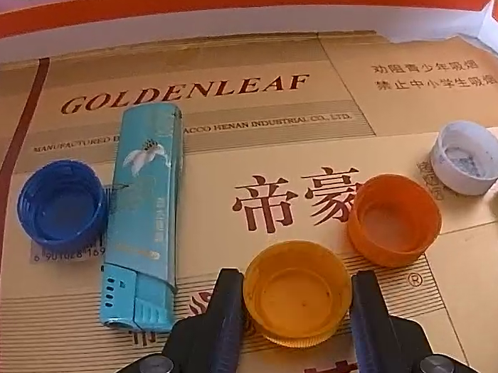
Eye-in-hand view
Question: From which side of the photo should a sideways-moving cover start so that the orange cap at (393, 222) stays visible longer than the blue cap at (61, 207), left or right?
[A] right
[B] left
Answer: B

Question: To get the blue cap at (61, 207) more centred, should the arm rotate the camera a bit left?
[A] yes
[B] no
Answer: A

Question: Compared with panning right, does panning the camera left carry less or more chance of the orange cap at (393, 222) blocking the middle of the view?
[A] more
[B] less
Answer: B

